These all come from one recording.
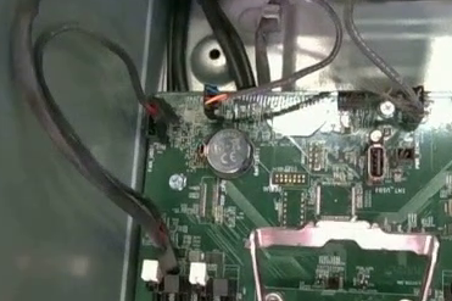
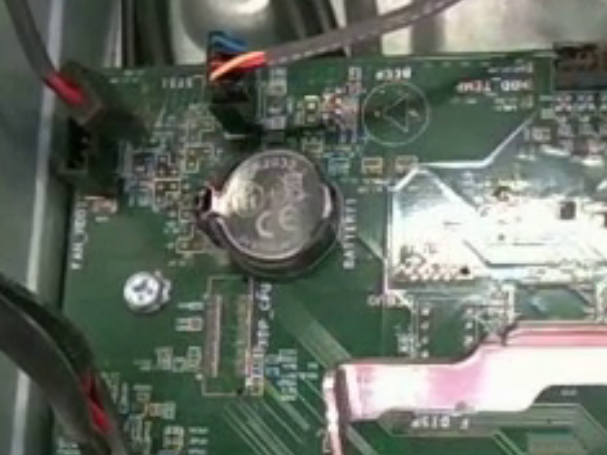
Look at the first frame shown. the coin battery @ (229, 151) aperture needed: 2 centimeters
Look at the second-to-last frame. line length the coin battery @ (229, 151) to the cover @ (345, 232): 8 centimeters
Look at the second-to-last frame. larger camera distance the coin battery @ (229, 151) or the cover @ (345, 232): the coin battery
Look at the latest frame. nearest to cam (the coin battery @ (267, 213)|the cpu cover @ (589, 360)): the cpu cover
